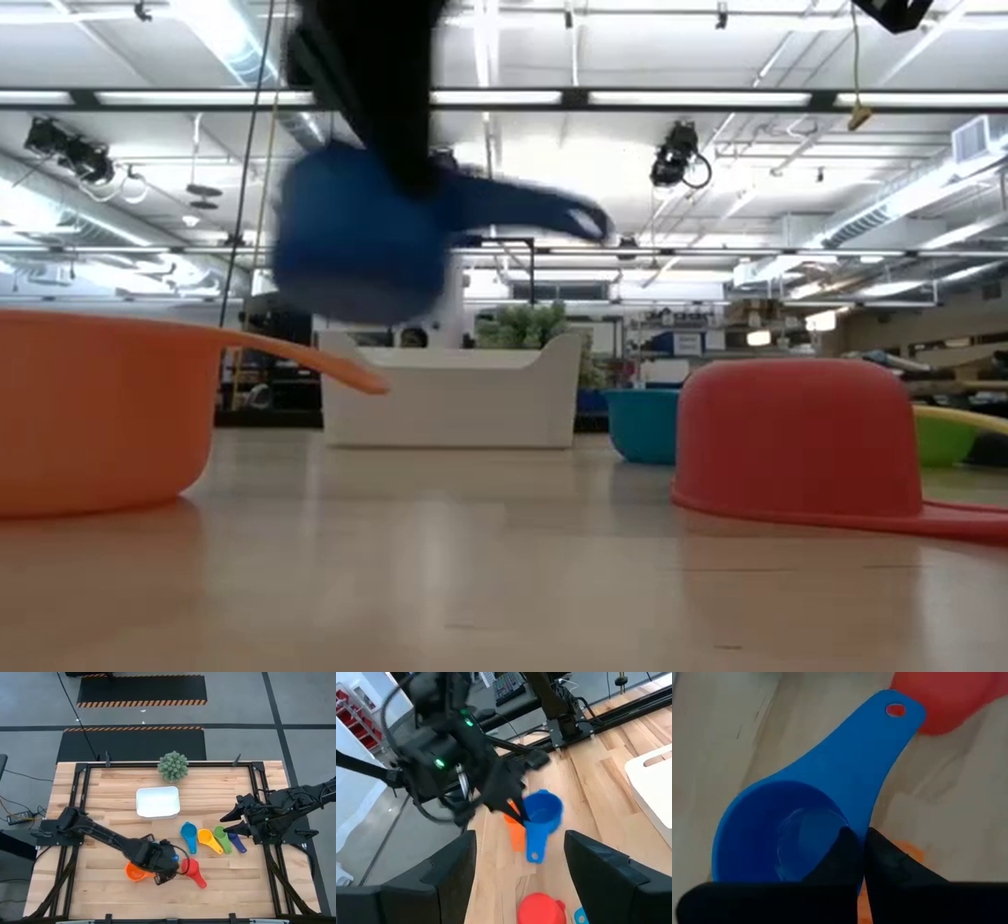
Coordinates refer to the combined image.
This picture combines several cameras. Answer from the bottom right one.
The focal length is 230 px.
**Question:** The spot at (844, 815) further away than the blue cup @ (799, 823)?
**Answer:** nope

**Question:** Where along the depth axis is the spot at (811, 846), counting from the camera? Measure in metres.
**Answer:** 0.132

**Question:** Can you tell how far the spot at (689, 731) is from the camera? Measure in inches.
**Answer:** 8.3

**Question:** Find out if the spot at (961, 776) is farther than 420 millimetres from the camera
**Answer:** nope

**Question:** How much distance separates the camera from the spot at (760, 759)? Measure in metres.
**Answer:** 0.212

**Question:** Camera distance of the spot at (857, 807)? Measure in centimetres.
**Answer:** 9.7

